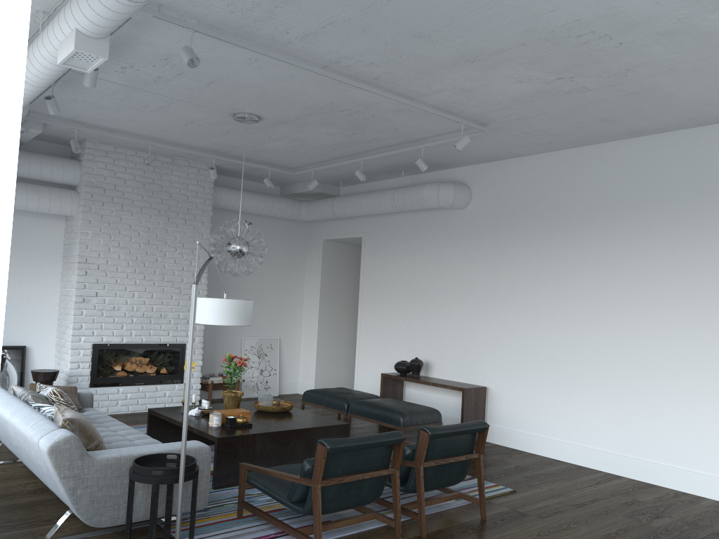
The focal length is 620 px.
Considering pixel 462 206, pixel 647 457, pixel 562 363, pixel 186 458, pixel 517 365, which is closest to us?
pixel 186 458

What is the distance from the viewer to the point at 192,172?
812cm

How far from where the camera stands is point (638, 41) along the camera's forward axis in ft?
12.8

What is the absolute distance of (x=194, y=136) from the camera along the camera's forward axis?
6.88m

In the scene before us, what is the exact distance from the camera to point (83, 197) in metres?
7.23

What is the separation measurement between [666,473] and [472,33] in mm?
4194

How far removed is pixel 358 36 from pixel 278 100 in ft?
5.10

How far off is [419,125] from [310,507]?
3.74 metres

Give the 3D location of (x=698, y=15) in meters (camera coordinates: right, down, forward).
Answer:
(1.93, -1.44, 3.54)

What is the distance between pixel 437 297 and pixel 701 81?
3995 mm

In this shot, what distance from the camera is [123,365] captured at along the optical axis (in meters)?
7.53

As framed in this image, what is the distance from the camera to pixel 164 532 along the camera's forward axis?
3675mm

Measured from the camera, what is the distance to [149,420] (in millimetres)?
5763

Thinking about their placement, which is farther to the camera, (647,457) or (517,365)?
(517,365)

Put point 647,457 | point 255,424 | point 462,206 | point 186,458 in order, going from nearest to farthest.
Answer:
point 186,458 → point 255,424 → point 647,457 → point 462,206

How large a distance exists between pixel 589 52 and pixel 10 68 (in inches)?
146

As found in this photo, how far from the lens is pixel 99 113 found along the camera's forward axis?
6.17 metres

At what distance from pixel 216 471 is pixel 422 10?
3.56 metres

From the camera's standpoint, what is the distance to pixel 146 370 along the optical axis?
25.3 feet

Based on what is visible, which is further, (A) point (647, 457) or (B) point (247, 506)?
(A) point (647, 457)

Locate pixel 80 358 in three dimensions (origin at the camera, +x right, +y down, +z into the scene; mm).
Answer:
(-3220, 1025, 7183)

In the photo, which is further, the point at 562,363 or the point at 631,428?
the point at 562,363

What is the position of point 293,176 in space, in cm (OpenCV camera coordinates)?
(-94, -132, 882)
